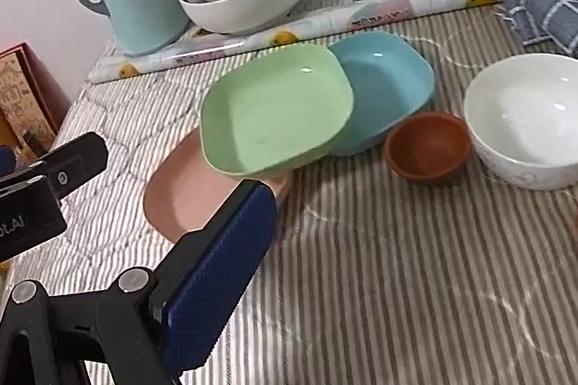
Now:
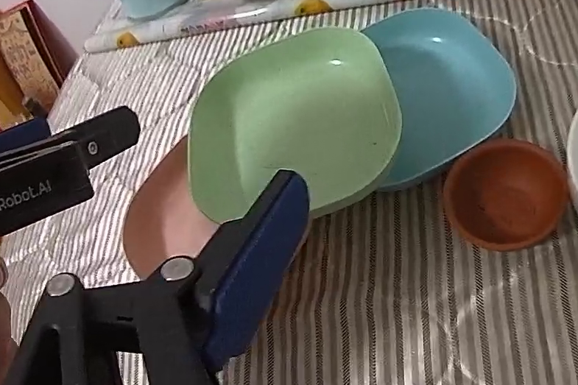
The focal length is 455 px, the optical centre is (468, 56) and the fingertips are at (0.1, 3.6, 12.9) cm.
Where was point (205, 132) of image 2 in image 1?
[213, 122]
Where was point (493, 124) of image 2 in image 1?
[418, 103]
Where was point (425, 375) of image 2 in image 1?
[377, 278]
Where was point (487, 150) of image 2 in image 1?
[414, 120]
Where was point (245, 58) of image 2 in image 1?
[235, 74]
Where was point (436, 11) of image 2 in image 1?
[378, 34]
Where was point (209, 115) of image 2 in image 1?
[214, 110]
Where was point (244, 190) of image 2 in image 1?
[242, 163]
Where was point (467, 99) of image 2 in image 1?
[402, 92]
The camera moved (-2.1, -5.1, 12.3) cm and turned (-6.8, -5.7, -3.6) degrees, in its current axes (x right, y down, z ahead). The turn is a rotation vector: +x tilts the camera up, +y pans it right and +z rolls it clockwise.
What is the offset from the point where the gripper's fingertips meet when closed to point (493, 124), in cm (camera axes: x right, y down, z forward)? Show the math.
Same point in image 1: (418, 103)
Lens distortion: small
Without the rotation = (418, 103) rotated by (6.8, 5.7, 3.6) degrees = (462, 47)
Disparity in y = 47 - 124 = -77 px
Pixels from centre = 47 - 56 = -9 px
Depth = (focal length * move down - pixels from centre * move ahead) / disparity = (455 * (-5.1) - (-9) * 12.3) / (-77) = (-2320.5 - (-110.7)) / (-77) = -2209.8 / (-77) = 28.7 cm
Right of the camera = (x - centre x) * depth / focal length = (493 - 468) * 28.7 / 455 = 1.6 cm
Down from the camera = (y - centre y) * depth / focal length = (124 - 56) * 28.7 / 455 = 4.3 cm
From the fingertips = (right, down, depth) - fingertips = (1.6, 4.3, 28.7) - (0.1, 3.6, 12.9) = (1.5, 0.7, 15.8) cm
Between the fingers? no
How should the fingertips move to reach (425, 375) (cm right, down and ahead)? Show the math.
Same point in image 1: (377, 278)
Lens distortion: too large to triangulate
Depth: about 20.2 cm
Right of the camera: about -2.4 cm
Down from the camera: about 17.3 cm
From the fingertips = (right, down, depth) - fingertips = (-2.4, 17.3, 20.2) - (0.1, 3.6, 12.9) = (-2.5, 13.7, 7.3) cm
Between the fingers? no
